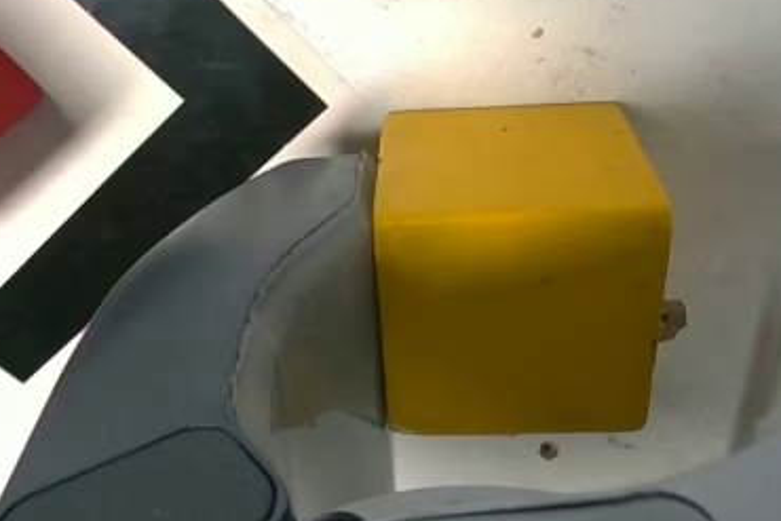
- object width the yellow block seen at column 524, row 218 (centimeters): 3.7
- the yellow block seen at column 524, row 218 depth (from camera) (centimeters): 10.5
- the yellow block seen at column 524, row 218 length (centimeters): 5.3
